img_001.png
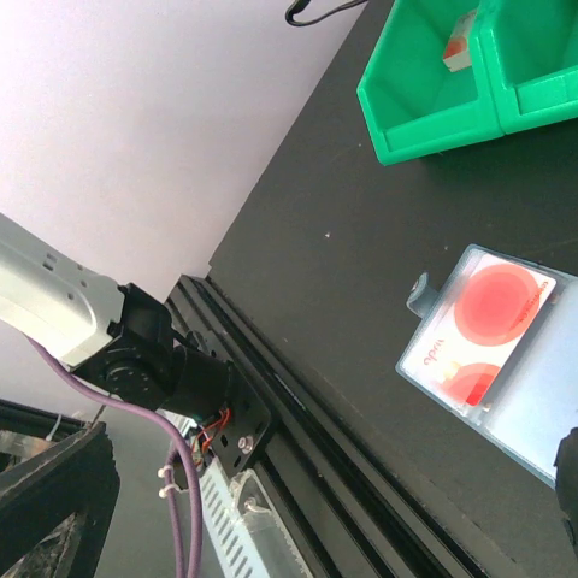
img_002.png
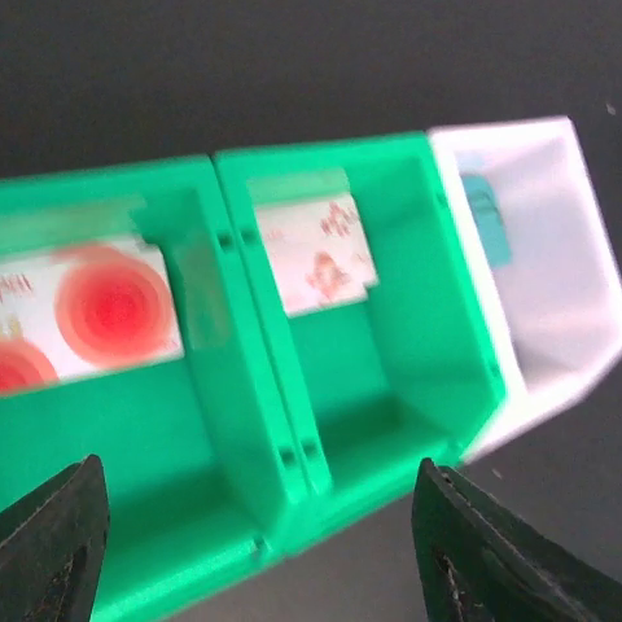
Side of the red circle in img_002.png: left.
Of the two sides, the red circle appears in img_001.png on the right.
